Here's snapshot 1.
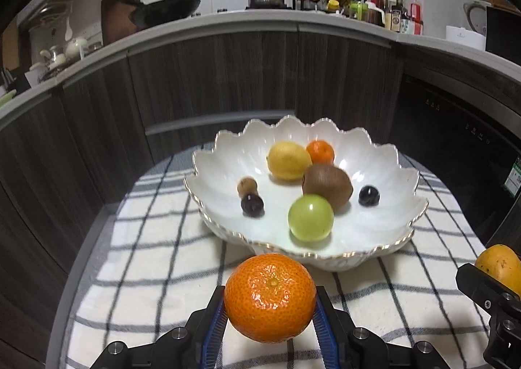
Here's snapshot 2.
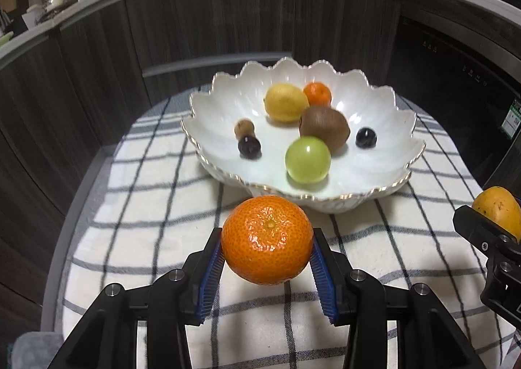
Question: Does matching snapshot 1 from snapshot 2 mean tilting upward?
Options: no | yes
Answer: yes

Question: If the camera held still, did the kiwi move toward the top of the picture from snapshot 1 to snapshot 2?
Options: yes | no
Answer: yes

